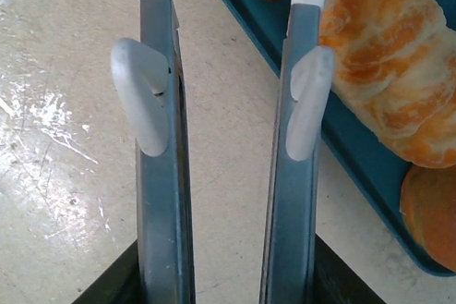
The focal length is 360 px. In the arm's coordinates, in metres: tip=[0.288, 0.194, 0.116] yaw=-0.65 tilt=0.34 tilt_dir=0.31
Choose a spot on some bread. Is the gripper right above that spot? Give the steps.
Bread: at (417, 87)
Going straight down, the gripper lands at: (227, 249)
Gap right in the picture ~ 0.097 m
Gap up in the picture ~ 0.034 m
Picture right, in the arm's axes = (cos(yaw), sin(yaw)) = (cos(-0.65), sin(-0.65)) = (0.796, -0.605)
Picture up, in the arm's axes = (-sin(yaw), cos(yaw)) = (0.605, 0.796)
Move = gap right * picture right + gap up * picture up = 0.097 * (0.796, -0.605) + 0.034 * (0.605, 0.796) = (0.098, -0.032) m
Target = tip + move = (0.288, 0.194) + (0.098, -0.032) = (0.386, 0.162) m
Distance to move = sqrt(0.098**2 + (-0.032)**2) = 0.103 m
Lined up (within 0.02 m)? 0.103 >= 0.02, so no
